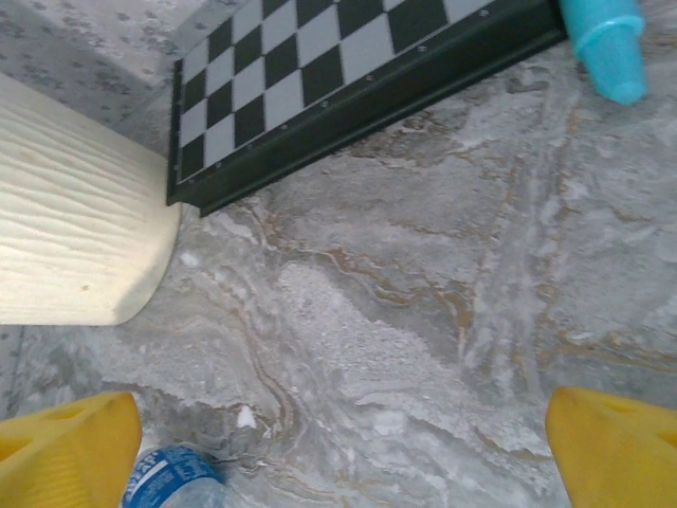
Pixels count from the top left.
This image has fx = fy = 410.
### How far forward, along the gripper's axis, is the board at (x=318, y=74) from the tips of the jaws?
27.3 centimetres

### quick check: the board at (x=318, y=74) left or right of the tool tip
left

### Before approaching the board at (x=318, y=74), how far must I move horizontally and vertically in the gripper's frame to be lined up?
left by 1.6 centimetres, up by 6.2 centimetres

